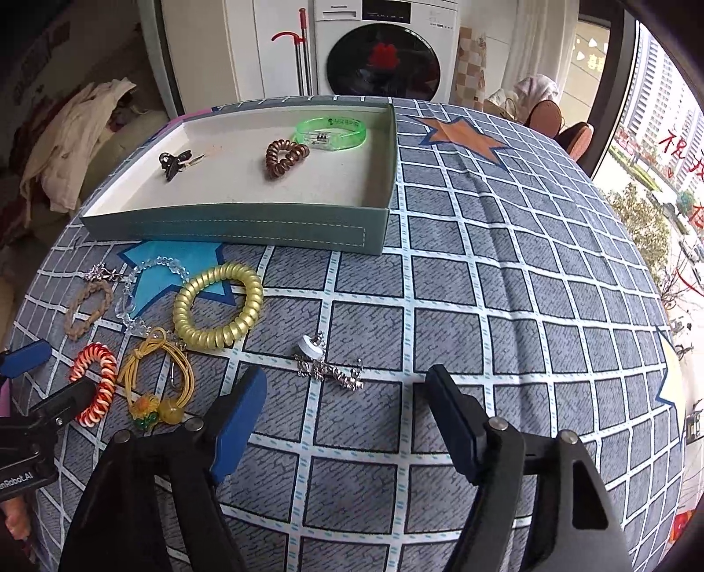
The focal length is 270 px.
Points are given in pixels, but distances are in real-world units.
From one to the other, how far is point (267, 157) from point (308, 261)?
0.120m

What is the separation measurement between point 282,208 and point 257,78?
125.9 cm

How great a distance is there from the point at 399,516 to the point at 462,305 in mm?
114

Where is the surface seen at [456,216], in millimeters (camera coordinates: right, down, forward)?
(84, -63, 185)

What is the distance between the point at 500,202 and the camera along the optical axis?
0.637ft

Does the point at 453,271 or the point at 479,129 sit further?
the point at 479,129

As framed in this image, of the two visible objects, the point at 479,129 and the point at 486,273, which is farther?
the point at 479,129

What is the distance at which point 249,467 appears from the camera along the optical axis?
3.92 inches

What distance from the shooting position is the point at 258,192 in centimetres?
19.8

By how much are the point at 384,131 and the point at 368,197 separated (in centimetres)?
12.9

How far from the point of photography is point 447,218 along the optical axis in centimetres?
18.4

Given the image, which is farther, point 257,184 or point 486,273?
point 257,184

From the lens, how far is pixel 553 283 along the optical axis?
0.499 feet

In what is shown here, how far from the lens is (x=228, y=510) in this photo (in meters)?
0.087

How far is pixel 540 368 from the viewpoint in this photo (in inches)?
4.71

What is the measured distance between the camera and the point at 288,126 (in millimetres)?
274

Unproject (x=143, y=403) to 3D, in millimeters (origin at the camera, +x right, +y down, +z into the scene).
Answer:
(-105, 54, 105)
